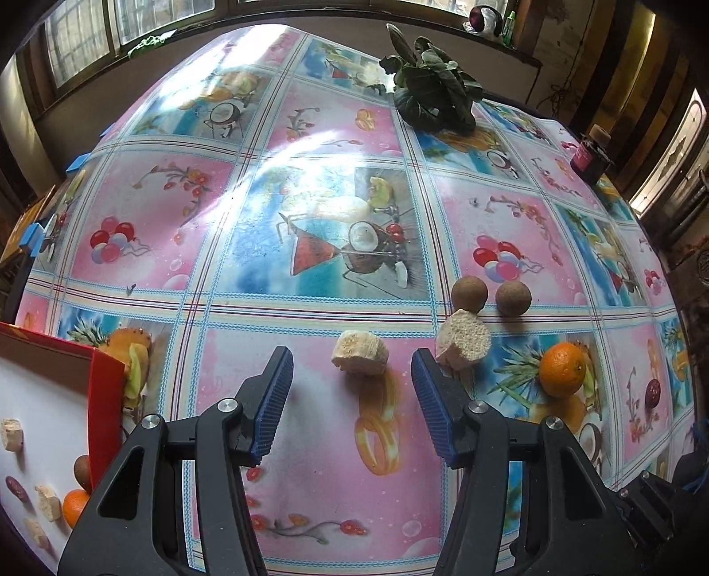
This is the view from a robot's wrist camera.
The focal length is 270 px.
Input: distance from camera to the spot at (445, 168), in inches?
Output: 8.9 inches
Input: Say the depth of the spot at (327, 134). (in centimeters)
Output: 23.7 centimeters
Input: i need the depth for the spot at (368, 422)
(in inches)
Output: 4.8 inches
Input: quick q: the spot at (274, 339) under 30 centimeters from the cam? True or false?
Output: true
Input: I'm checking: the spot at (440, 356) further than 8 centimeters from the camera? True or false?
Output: true
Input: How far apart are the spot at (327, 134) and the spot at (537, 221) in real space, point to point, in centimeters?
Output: 21.8 centimeters
